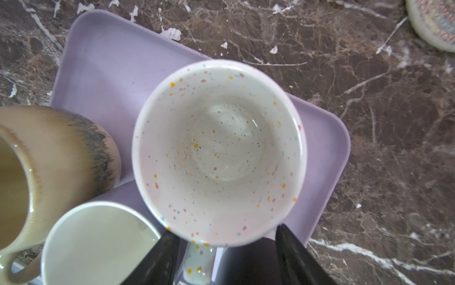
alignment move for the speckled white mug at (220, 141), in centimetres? Left by 0 centimeters; up by 2 centimeters
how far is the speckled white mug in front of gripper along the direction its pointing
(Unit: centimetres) 7 centimeters
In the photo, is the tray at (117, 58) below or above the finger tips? Above
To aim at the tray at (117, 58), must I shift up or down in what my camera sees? Up
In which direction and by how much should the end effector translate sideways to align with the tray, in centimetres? Left by 12 centimeters
